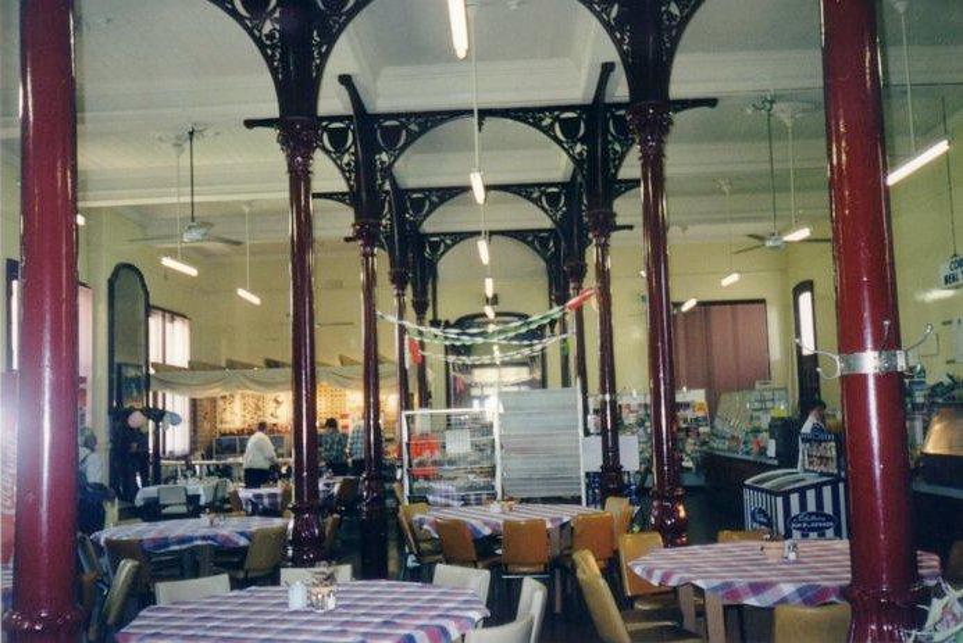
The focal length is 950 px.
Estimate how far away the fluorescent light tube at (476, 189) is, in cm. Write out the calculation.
Edges: (474, 170), (481, 205)
Actual span: about 35.7 cm
Span in pixels = sqrt((481 - 474)^2 + (205 - 170)^2) = 36 px
Distance from the camera = focal length * actual span / span in pixels = 950 * 35.7 / 36 = 942.1 cm
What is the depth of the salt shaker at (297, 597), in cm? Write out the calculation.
Edges: (297, 580), (297, 609)
Actual span: about 13.9 cm
Span in pixels = 609 - 580 = 29 px
Distance from the camera = focal length * actual span / span in pixels = 950 * 13.9 / 29 = 455.3 cm
